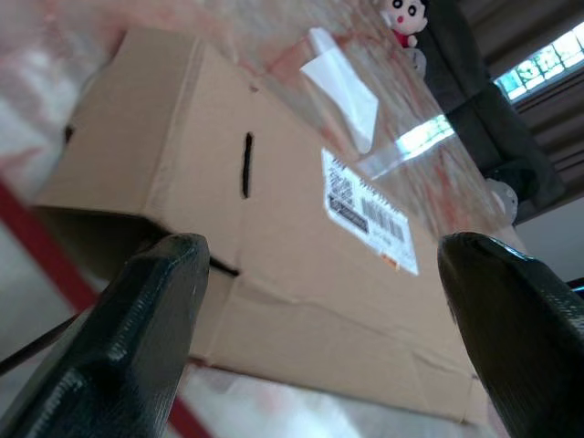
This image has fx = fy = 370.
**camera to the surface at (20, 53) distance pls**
12.9 cm

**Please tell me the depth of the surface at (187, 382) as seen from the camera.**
11.7 cm

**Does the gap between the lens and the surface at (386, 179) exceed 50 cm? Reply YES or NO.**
NO

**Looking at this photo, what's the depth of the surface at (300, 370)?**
14.9 cm

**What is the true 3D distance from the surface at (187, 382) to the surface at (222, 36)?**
20.4 cm

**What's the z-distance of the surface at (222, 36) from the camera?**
23.3 cm

